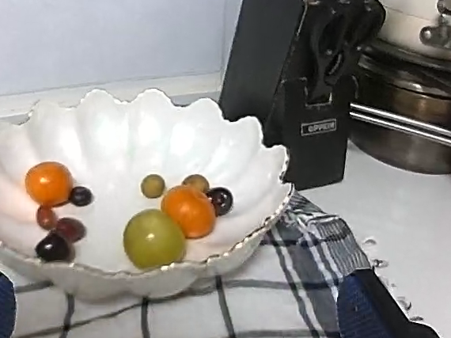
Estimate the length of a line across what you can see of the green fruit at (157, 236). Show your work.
True size ≈ 4.6 cm
Edges: (123, 246), (181, 230)
Size in the image = √((181 - 123)² + (246 - 230)²) = 60 px
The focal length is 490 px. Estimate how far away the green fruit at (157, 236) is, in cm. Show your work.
Distance from the camera = focal length × true size / size in the image = 490 × 4.6 / 60 = 37.6 cm
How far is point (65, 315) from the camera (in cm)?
33.8
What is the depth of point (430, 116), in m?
0.486
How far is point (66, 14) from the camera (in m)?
0.525
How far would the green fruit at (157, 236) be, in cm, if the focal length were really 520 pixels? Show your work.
Distance from the camera = focal length × true size / size in the image = 520 × 4.6 / 60 = 39.9 cm
